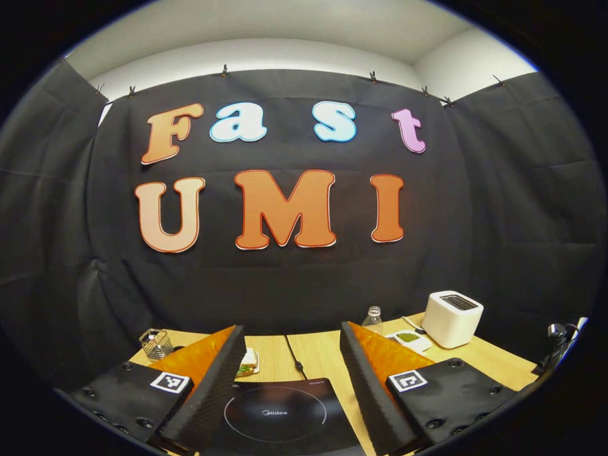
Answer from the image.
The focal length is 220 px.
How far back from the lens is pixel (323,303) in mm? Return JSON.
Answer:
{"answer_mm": 746}
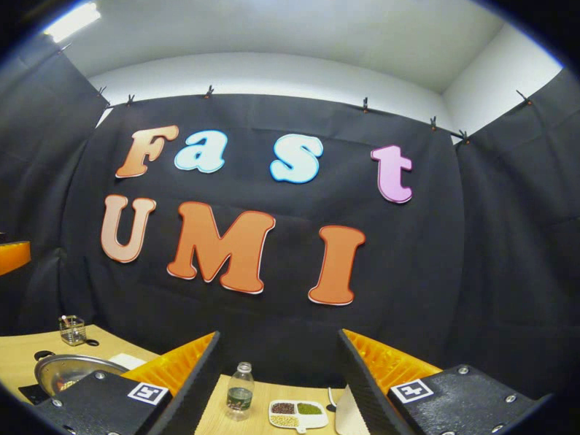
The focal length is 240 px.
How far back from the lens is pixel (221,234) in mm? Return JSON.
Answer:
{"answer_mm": 762}
